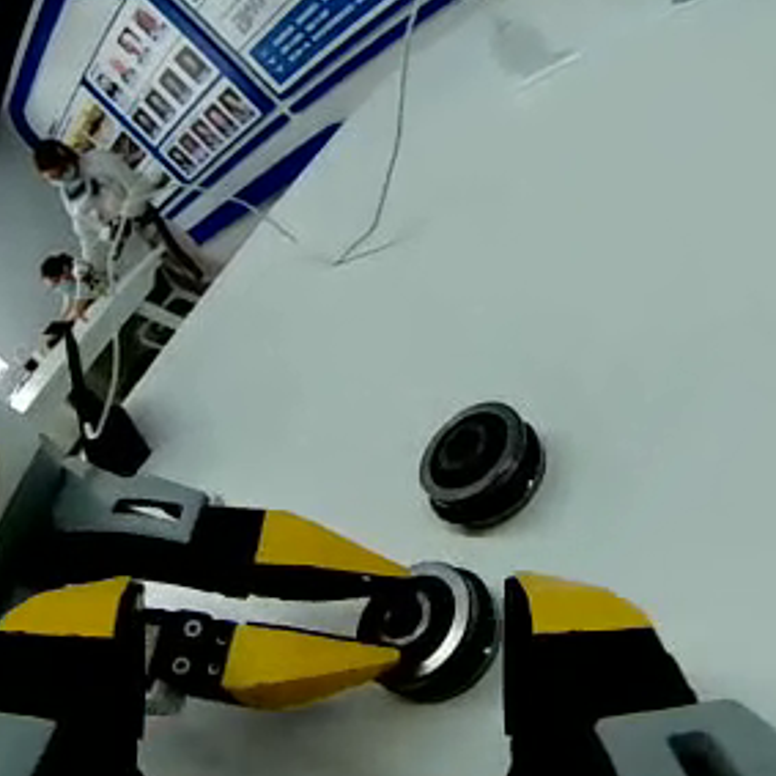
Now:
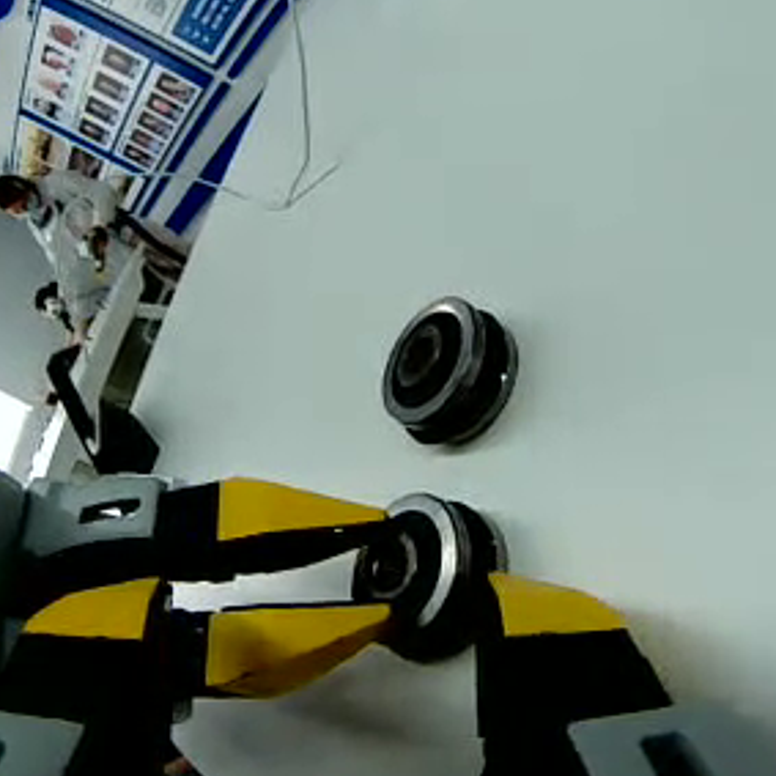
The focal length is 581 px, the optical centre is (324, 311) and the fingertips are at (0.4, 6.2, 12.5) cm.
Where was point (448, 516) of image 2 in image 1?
[464, 587]
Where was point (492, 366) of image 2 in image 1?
[524, 470]
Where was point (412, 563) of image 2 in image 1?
[425, 619]
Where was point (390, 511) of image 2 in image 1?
[412, 571]
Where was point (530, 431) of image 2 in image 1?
[549, 531]
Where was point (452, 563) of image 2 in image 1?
[462, 628]
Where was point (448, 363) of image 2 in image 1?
[489, 459]
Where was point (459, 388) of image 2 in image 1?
[494, 482]
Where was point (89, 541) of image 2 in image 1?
[119, 530]
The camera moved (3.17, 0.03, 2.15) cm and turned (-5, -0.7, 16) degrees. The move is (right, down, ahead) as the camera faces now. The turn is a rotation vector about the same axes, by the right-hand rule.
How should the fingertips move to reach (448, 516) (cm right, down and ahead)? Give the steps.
Same point in image 1: (464, 587)
Lens distortion: too large to triangulate
Depth ≈ 13.2 cm
Right of the camera ≈ 3.0 cm
Down from the camera ≈ 5.0 cm
Offset = (right, down, depth) − fingertips = (3.0, 5.0, 13.2) − (0.4, 6.2, 12.5) = (2.6, -1.2, 0.7) cm
Between the fingers? maybe
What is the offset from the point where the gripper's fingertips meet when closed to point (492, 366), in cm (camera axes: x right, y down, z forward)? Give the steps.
Same point in image 1: (524, 470)
Lens distortion: too large to triangulate
Depth ≈ 15.9 cm
Right of the camera = (x − centre x) × depth ÷ focal length = (492 − 324) × 15.9 ÷ 581 = 4.6 cm
Down from the camera = (y − centre y) × depth ÷ focal length = (366 − 311) × 15.9 ÷ 581 = 1.5 cm
Offset = (right, down, depth) − fingertips = (4.6, 1.5, 15.9) − (0.4, 6.2, 12.5) = (4.2, -4.7, 3.4) cm
Between the fingers? no
